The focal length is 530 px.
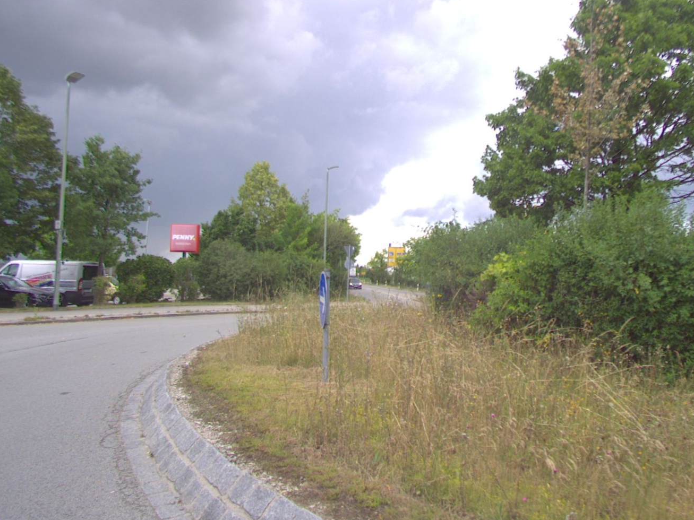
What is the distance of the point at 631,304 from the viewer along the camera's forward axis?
16.4 feet

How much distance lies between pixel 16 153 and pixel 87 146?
9.25 feet

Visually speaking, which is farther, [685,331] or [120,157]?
[120,157]

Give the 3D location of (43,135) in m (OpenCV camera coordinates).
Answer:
(-10.94, -4.41, 20.07)

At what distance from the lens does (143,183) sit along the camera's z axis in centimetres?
2544

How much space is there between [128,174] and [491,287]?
2184 cm

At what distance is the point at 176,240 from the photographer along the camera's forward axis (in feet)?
101

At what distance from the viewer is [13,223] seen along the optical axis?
2000cm

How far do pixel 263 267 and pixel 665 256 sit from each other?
23.2m

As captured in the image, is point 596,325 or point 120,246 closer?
point 596,325

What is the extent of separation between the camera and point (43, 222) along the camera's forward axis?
2179 cm

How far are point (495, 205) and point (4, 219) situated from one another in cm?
1717

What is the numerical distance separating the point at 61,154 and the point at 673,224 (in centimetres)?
2288

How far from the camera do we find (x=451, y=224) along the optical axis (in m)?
9.27

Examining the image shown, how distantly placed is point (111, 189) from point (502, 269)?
69.0 feet

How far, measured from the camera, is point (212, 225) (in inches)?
1310

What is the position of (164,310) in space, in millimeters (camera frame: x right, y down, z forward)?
(-7274, 1962, 21996)

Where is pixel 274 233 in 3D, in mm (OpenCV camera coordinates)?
(-4788, -1738, 36182)

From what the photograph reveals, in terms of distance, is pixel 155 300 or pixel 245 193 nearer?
pixel 155 300

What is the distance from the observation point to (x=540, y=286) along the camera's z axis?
6150 millimetres

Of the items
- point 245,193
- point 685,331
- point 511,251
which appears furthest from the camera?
point 245,193

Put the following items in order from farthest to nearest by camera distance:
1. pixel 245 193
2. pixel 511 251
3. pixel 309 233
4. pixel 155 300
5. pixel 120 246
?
pixel 245 193, pixel 309 233, pixel 155 300, pixel 120 246, pixel 511 251

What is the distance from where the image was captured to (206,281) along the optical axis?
26725mm
